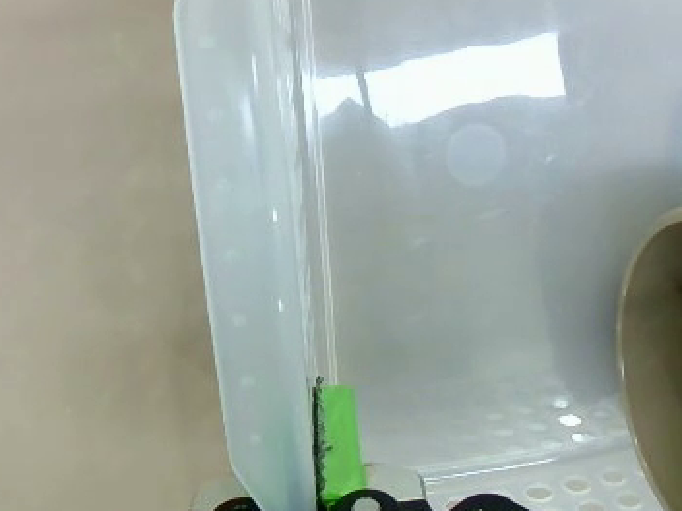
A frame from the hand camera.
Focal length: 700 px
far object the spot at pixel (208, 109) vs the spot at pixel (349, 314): spot at pixel (349, 314)
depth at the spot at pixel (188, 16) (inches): 3.4
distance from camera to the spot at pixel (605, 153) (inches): 7.0
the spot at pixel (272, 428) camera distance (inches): 4.1
